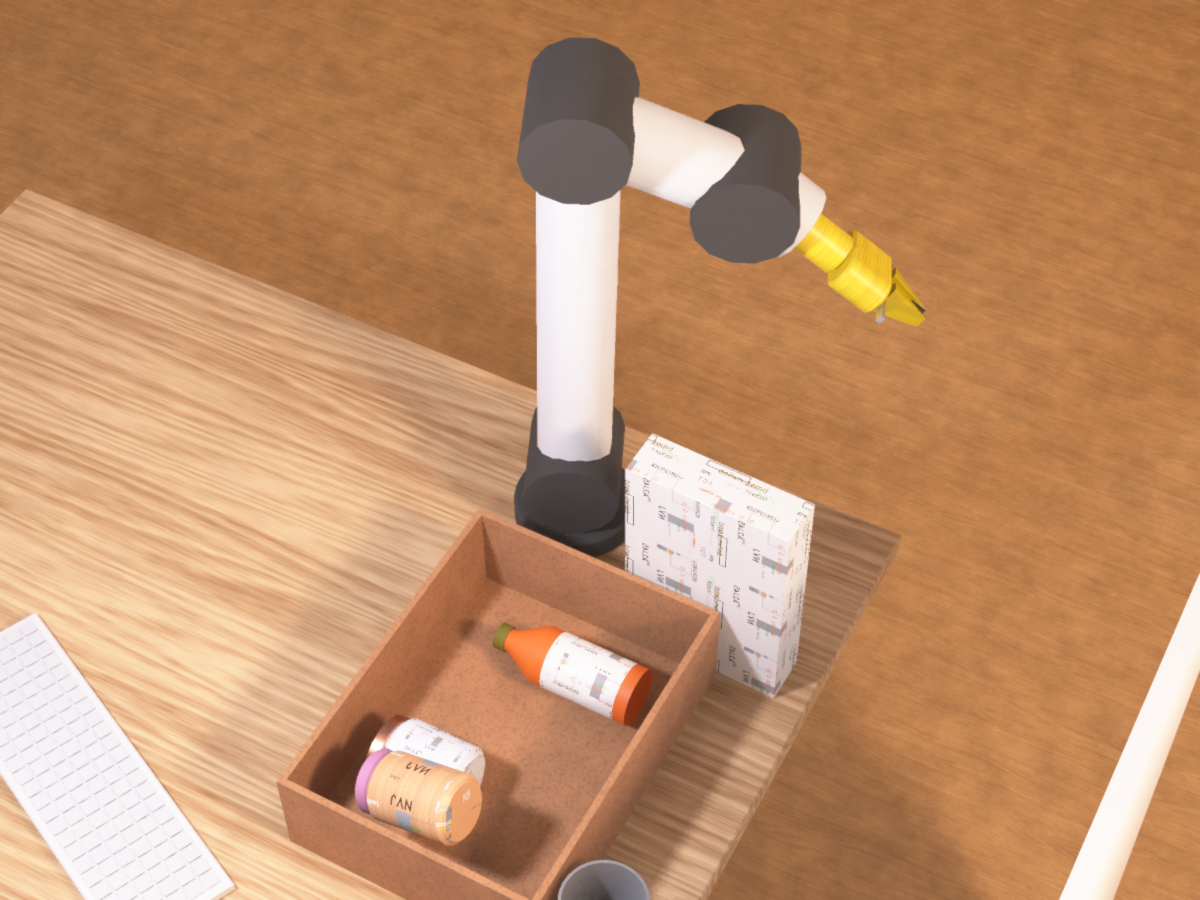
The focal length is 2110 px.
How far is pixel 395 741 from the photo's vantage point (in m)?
2.187

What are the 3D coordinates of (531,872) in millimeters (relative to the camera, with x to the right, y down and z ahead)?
(-71, 439, 2188)

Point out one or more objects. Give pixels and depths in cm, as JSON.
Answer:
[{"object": "bottle", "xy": [577, 670], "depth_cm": 227.5}, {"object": "keyboard", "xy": [91, 783], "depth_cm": 224.4}]

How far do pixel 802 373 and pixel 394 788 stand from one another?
197.0 centimetres

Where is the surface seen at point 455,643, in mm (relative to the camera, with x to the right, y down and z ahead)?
(-163, 218, 2374)

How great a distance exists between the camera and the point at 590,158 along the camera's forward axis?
198.3cm

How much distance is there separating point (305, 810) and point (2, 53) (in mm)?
2850

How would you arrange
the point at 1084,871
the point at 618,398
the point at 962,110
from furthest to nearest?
1. the point at 962,110
2. the point at 618,398
3. the point at 1084,871

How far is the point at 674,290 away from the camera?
4.054 metres

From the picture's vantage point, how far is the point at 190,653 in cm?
237.1

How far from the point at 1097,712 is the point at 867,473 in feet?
1.986

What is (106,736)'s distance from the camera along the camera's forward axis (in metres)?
2.285

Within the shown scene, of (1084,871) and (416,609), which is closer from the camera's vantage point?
(1084,871)

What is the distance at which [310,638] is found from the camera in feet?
7.818

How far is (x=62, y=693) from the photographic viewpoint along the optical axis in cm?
231.7

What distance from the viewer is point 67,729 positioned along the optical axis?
2.291 meters

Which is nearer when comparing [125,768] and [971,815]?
[125,768]

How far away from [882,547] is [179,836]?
2.828ft
